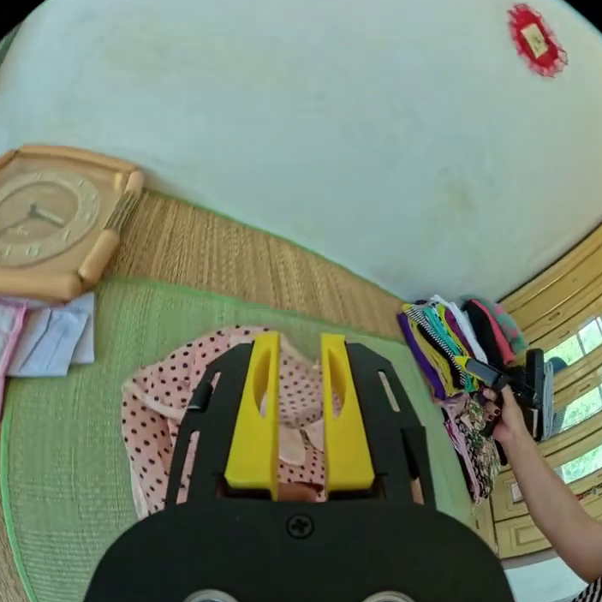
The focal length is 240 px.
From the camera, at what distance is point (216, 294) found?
1.886ft

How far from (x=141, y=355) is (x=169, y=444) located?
0.171 meters

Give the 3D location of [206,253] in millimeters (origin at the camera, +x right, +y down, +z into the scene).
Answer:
(-257, -136, 639)

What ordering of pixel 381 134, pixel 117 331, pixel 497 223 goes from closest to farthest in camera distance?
pixel 117 331
pixel 381 134
pixel 497 223

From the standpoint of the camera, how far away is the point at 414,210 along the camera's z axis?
0.941m

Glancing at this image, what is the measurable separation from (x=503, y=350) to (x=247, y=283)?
180.0 cm

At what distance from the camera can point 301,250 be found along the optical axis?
0.977m

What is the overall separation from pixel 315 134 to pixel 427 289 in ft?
3.936

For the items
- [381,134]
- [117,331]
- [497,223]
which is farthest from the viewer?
[497,223]

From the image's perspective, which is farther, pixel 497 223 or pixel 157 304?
pixel 497 223

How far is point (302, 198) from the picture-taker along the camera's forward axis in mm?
822

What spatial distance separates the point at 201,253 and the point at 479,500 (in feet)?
5.283

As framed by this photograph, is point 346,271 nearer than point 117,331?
No

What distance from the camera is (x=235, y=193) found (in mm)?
748

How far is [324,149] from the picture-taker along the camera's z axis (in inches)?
27.25

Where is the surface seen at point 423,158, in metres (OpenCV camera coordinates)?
(0.438, -0.538, 0.751)

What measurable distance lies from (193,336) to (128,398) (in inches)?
7.46

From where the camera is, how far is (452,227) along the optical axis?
1.042 metres

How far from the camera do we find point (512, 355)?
4.450ft

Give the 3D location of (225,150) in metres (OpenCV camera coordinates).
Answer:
(-0.214, -0.449, 0.625)

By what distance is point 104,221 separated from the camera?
0.412m

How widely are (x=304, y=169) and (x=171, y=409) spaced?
0.757 m
